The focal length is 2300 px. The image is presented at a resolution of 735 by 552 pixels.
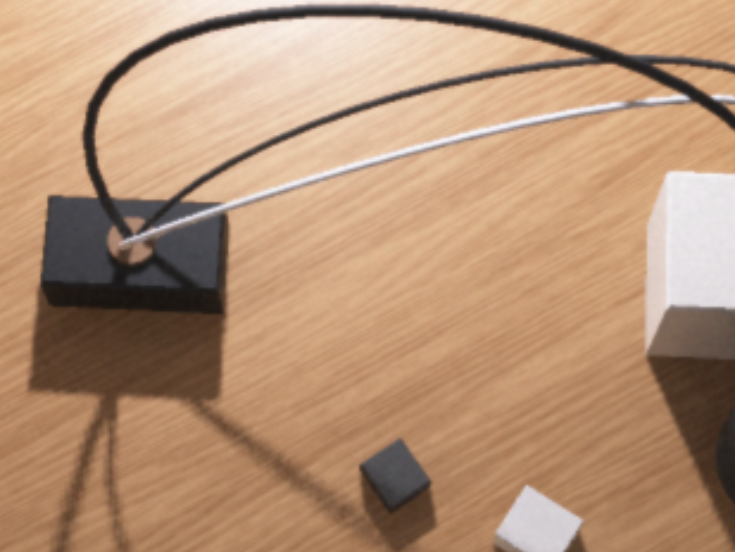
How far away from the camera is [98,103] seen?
1.074 metres

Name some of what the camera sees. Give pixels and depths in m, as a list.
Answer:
- block (396,474): 1.206 m

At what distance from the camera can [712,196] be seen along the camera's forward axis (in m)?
1.173

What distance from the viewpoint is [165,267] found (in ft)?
3.974

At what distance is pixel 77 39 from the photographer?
1.297 m

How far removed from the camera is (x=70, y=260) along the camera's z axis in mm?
1212

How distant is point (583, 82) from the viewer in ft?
4.231

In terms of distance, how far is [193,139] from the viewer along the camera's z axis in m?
1.279
